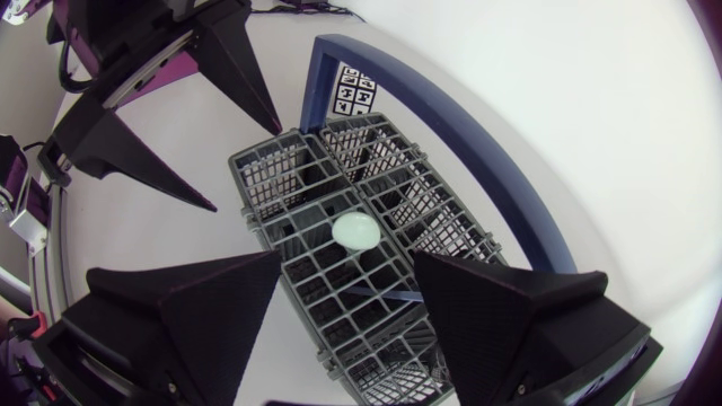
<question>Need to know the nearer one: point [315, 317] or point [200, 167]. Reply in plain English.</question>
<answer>Going with point [315, 317].</answer>
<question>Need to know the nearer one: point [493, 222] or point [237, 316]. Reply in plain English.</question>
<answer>Going with point [237, 316].</answer>
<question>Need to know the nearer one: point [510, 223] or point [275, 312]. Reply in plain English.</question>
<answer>Going with point [510, 223].</answer>
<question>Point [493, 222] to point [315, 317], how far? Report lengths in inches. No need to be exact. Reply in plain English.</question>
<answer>That's roughly 13 inches.</answer>
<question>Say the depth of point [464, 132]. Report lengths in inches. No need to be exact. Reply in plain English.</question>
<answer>About 3 inches.</answer>
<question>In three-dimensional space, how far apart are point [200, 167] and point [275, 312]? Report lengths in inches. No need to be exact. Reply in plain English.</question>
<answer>8 inches</answer>
